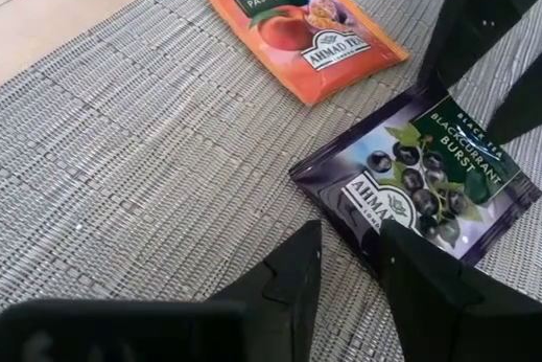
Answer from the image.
Q1. With pixel rows counted downward from the top edge, which has the smaller row number, the orange sachet @ (304, 27) or the black sachet @ (422, 179)? Format: JSON
A1. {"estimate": "the orange sachet"}

Q2. Which is safer from a crop that removes the bottom part of the photo, the orange sachet @ (304, 27) or the black sachet @ (422, 179)? Format: JSON
A2. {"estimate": "the orange sachet"}

Q3. Explaining to a person looking back at the camera: is the orange sachet @ (304, 27) on their left or right relative to the black sachet @ (422, 179)? Format: JSON
A3. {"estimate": "right"}

Q4. Hauling the black sachet @ (422, 179) over to the orange sachet @ (304, 27), which side of the black sachet @ (422, 179) is the trailing side, left or right? Format: JSON
A4. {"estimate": "right"}

